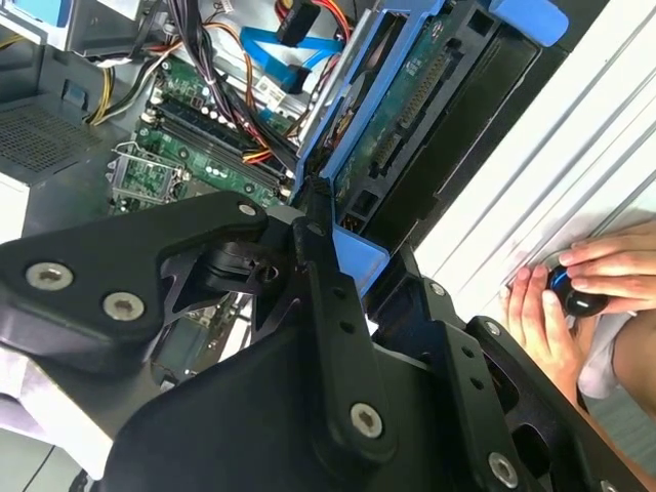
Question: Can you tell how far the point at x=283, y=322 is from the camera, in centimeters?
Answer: ~9.6 cm.

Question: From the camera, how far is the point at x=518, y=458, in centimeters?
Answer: ~6.9 cm.

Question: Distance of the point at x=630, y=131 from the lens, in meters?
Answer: ~0.393 m.

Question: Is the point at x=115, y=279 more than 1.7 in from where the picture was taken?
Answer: Yes.

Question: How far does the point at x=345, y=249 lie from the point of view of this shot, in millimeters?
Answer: ~124 mm.

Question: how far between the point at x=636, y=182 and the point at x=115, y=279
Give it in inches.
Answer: ~19.8 in.

